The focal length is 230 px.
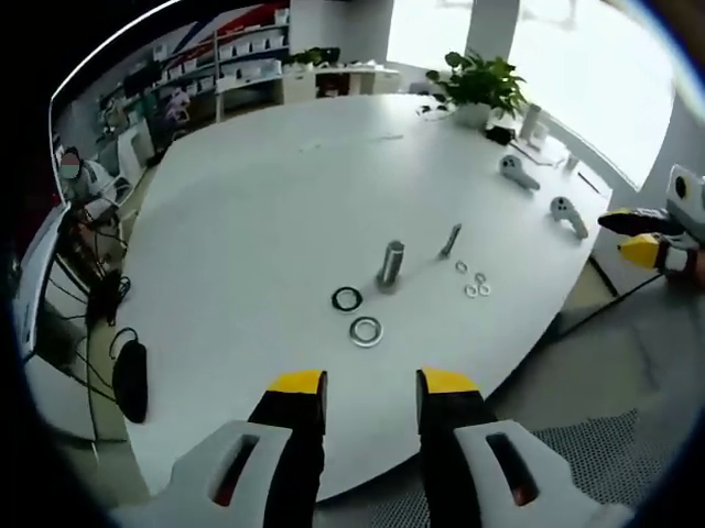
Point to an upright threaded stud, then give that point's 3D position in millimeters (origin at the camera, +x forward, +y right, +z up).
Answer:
(391, 264), at (262, 25, 5)

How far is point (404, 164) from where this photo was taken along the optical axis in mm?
493

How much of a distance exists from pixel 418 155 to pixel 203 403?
2.104ft

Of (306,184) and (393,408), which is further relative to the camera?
(306,184)

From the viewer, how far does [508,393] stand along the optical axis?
216 millimetres

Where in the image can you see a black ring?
(347, 298)

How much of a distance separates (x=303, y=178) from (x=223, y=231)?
19.0 centimetres

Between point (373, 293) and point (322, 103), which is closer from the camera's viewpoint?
point (373, 293)

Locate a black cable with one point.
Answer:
(111, 296)

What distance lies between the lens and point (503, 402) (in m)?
0.21

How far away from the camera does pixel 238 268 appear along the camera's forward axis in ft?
0.96

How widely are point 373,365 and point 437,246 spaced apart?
201 millimetres

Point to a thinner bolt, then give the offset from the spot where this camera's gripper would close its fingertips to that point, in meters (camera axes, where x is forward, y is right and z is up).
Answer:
[451, 239], offset (0.180, 0.115, 0.091)

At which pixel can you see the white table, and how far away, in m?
(275, 198), 0.388 m

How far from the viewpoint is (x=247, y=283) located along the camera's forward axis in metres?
0.28

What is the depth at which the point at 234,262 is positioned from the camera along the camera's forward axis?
0.30 m

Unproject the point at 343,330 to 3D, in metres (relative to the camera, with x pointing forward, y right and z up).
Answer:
(0.255, -0.029, -0.069)

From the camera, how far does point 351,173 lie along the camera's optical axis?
45.1cm

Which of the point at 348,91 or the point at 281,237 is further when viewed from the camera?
the point at 348,91

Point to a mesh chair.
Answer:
(595, 462)

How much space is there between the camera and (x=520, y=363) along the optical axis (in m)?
0.24

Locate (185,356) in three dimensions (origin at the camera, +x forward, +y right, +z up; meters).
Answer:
(0.207, -0.226, -0.109)

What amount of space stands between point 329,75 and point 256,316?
405.4 centimetres
